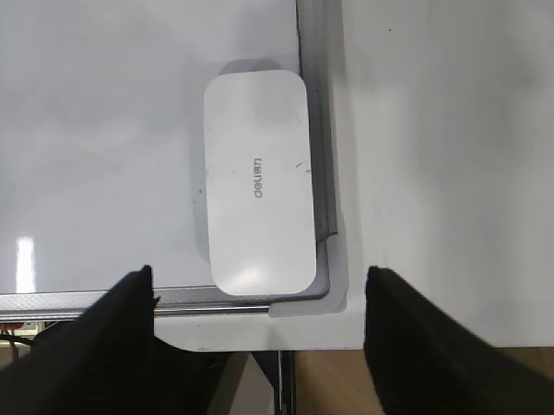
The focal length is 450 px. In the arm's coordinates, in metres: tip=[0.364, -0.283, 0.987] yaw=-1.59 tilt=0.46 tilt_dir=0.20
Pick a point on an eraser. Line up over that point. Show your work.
Eraser: at (259, 183)
Where the gripper would land: (278, 252)
Gap right in the picture ≈ -0.011 m
Gap up in the picture ≈ 0.041 m
Picture right, in the arm's axes = (cos(yaw), sin(yaw)) = (cos(-1.59), sin(-1.59)) = (-0.019, -1.000)
Picture up, in the arm's axes = (-sin(yaw), cos(yaw)) = (1.000, -0.019)
Move = gap right · picture right + gap up · picture up = -0.011 · (-0.019, -1.000) + 0.041 · (1.000, -0.019) = (0.041, 0.010) m
Goal = tip + move = (0.364, -0.283) + (0.041, 0.010) = (0.405, -0.273) m
Distance to move = √(0.041² + 0.010²) = 0.042 m
Already lined up (within 0.02 m)? 0.042 ≥ 0.02, so no
